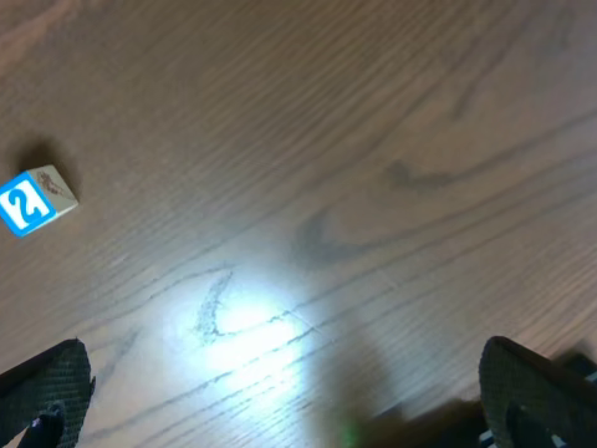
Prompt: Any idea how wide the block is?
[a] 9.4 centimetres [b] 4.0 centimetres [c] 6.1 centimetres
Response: b

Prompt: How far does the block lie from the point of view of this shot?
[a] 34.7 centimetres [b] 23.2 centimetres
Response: b

